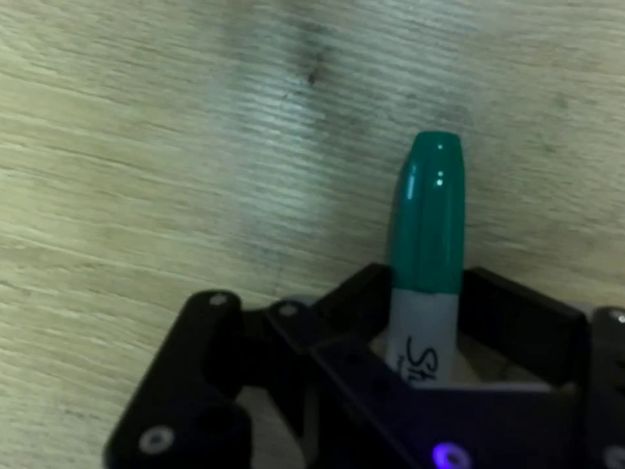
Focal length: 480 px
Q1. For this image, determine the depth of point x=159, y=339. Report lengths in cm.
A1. 16.6 centimetres

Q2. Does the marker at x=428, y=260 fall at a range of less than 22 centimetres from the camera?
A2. yes

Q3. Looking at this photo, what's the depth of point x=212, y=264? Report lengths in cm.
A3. 16.7 centimetres

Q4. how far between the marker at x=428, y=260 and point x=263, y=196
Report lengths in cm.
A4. 6.2 centimetres

